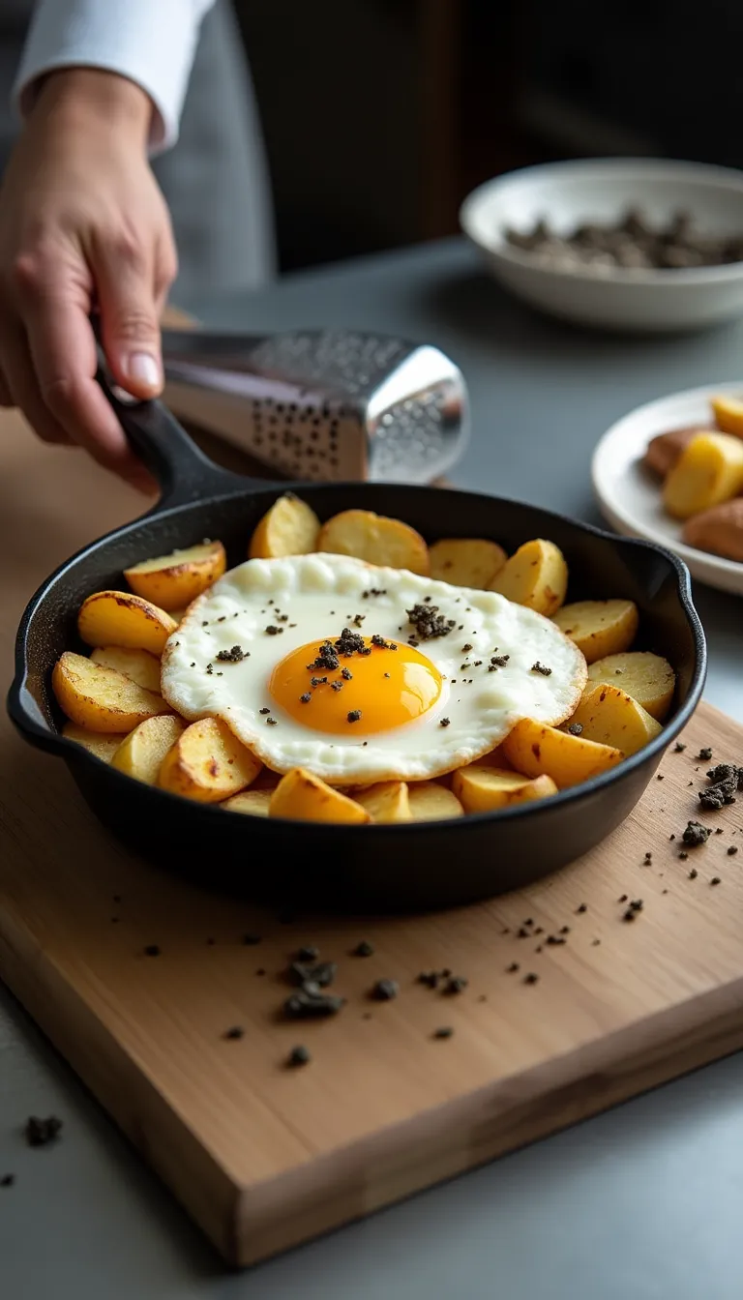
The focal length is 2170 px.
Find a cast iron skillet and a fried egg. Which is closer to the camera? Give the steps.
Cast iron skillet: pixel (315, 845), depth ≈ 59.0 cm
Fried egg: pixel (365, 667), depth ≈ 67.4 cm
Comparison: 59.0 < 67.4
Answer: cast iron skillet
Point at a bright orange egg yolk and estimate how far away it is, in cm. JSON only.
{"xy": [358, 692], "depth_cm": 66.6}
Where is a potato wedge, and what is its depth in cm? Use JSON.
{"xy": [557, 754], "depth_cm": 63.4}
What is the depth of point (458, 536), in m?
0.767
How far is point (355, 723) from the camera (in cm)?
66.2
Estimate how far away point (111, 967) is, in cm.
61.0
